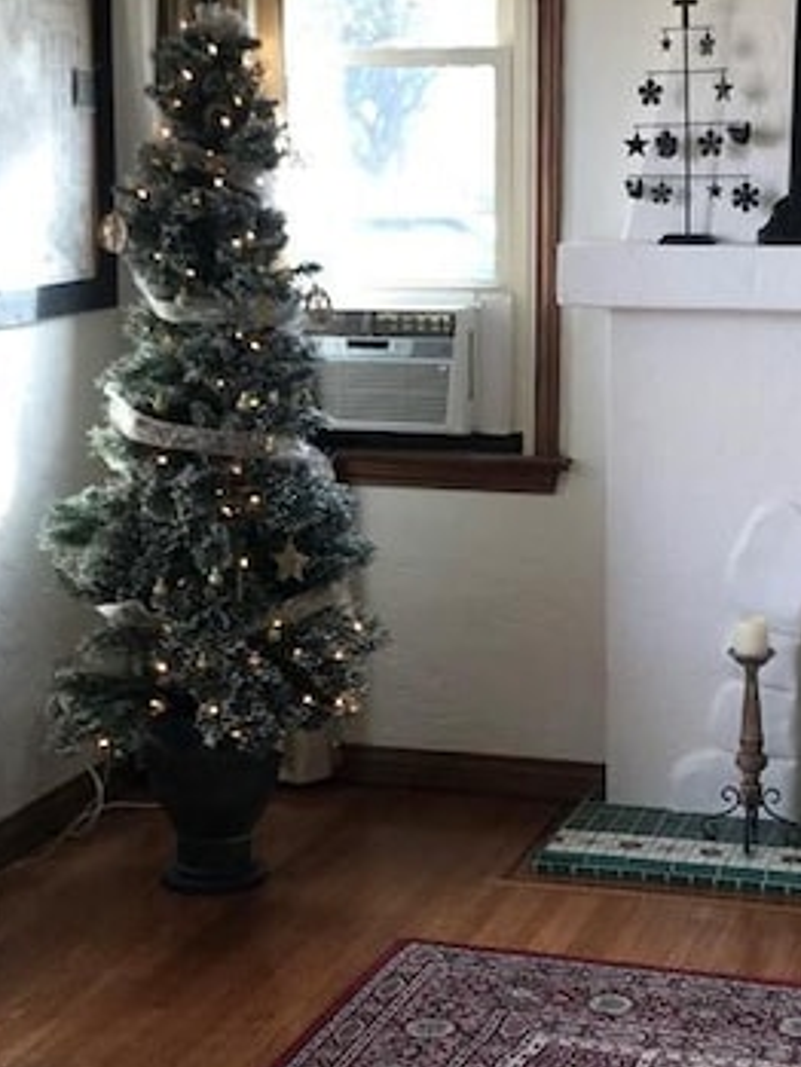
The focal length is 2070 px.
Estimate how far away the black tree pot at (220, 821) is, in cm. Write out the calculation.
Edge pixels: (187, 726), (187, 894)
Actual size ≈ 36.2 cm
Size in the image = 894 - 726 = 168 px
Distance = focal length * actual size / size in the image = 2070 * 36.2 / 168 = 446.0 cm
